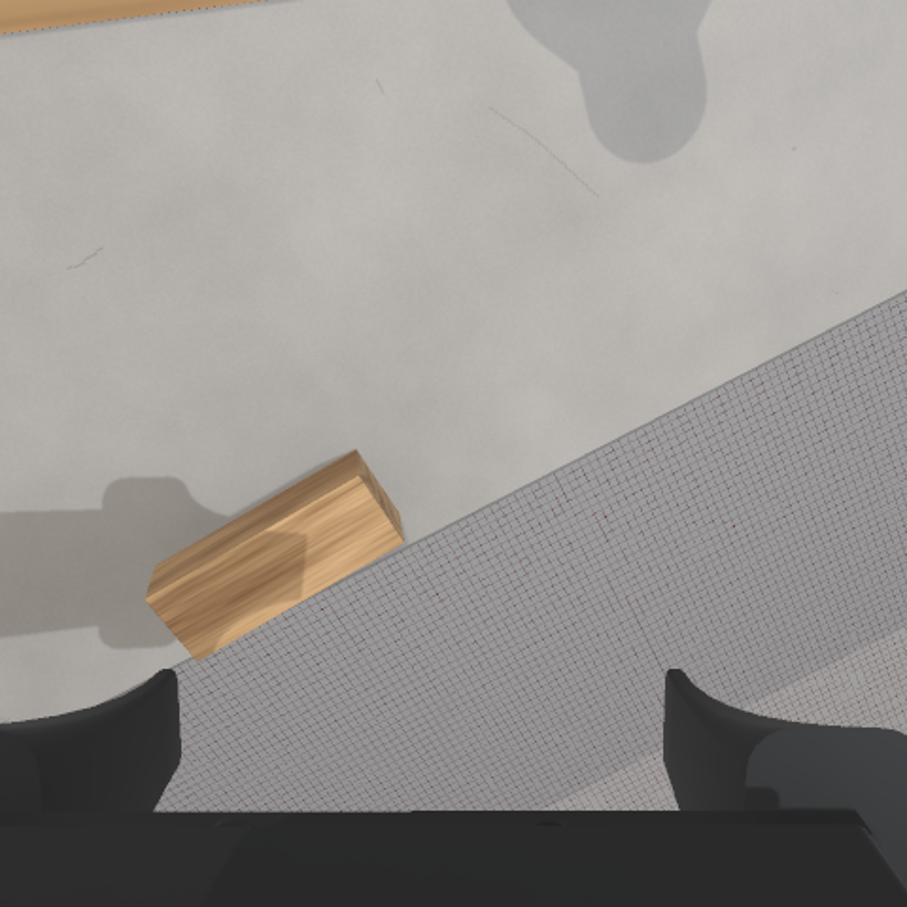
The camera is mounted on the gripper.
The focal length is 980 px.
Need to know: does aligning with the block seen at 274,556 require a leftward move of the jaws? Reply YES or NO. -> YES.
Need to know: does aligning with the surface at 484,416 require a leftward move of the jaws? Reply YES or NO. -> NO.
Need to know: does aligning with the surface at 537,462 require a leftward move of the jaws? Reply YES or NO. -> NO.
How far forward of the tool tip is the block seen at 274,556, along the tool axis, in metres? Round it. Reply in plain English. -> Ignoring sideways offset, the block seen at 274,556 is ahead of the fingertips along the gripper's axis by 0.10 metres.
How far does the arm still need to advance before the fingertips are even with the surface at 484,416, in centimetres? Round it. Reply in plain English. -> Depth-wise, along the approach, the surface at 484,416 lies in front of the fingers by 13 centimetres.
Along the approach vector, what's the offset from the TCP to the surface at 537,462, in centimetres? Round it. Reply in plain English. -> The fingertips would come level with the surface at 537,462 after a forward move of 13 centimetres.
